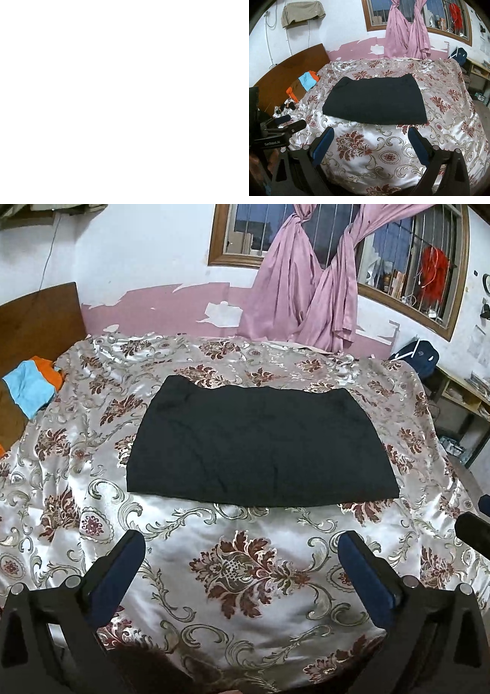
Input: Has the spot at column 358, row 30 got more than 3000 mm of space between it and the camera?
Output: no
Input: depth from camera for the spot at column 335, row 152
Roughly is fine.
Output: 401 mm
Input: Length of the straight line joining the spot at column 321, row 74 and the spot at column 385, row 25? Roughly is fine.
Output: 1259 mm
